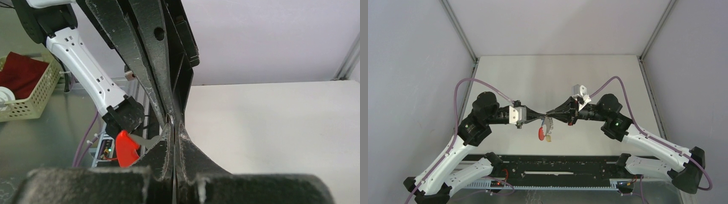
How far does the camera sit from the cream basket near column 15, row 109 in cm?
60.6
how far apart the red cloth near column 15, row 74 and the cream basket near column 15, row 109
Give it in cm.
18.6
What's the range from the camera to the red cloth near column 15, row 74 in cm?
72.0
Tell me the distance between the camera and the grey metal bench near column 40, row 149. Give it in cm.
56.2
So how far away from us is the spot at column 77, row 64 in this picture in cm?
43.8
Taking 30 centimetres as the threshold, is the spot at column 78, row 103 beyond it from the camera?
Yes
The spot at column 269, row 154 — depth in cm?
54.6
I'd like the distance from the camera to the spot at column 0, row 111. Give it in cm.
60.3
